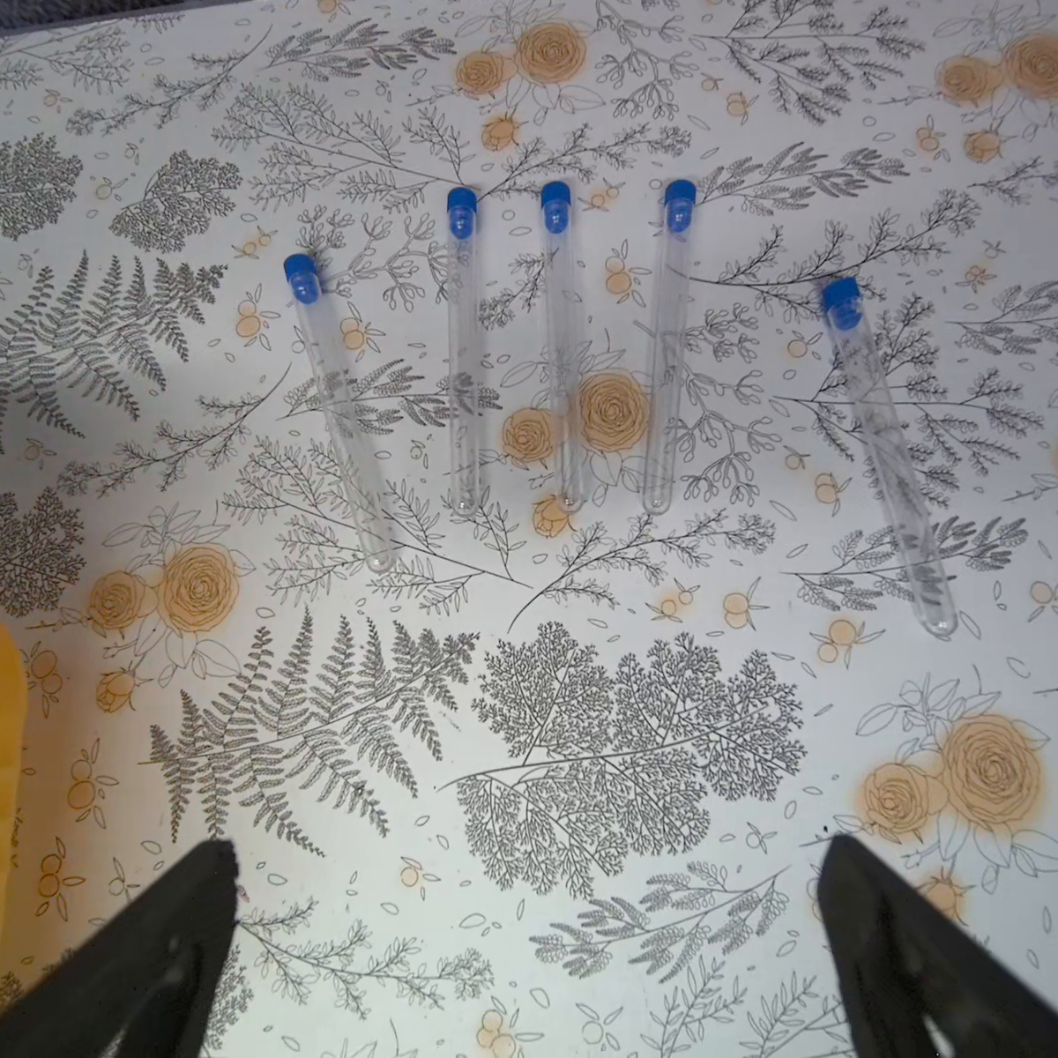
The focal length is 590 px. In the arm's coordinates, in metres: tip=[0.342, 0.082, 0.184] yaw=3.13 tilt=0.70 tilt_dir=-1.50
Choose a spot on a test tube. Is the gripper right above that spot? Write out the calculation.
Test tube: pixel (842, 299)
Where the gripper would land: (546, 755)
Error right in the image ≈ 0.142 m
Error up in the image ≈ 0.196 m
Image right, in the arm's axes = (cos(yaw), sin(yaw)) = (cos(3.13), sin(3.13)) = (-1.000, 0.012)
Image up, in the arm's axes = (-sin(yaw), cos(yaw)) = (-0.012, -1.000)
Move = error right × image right + error up × image up = 0.142 × (-1.000, 0.012) + 0.196 × (-0.012, -1.000) = (-0.144, -0.194) m
Goal = tip + move = (0.342, 0.082) + (-0.144, -0.194) = (0.198, -0.112) m
Length of the move = √((-0.144)² + (-0.194)²) = 0.242 m
Lined up (within 0.02 m)? 0.242 ≥ 0.02, so no
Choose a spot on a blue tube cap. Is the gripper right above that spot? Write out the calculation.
Blue tube cap: pixel (301, 270)
Where the gripper would land: (546, 755)
Error right in the image ≈ -0.123 m
Error up in the image ≈ 0.218 m
Image right, in the arm's axes = (cos(yaw), sin(yaw)) = (cos(3.13), sin(3.13)) = (-1.000, 0.012)
Image up, in the arm's axes = (-sin(yaw), cos(yaw)) = (-0.012, -1.000)
Move = error right × image right + error up × image up = -0.123 × (-1.000, 0.012) + 0.218 × (-0.012, -1.000) = (0.120, -0.219) m
Goal = tip + move = (0.342, 0.082) + (0.120, -0.219) = (0.462, -0.137) m
Length of the move = √(0.120² + (-0.219)²) = 0.250 m
Lined up (within 0.02 m)? 0.250 ≥ 0.02, so no
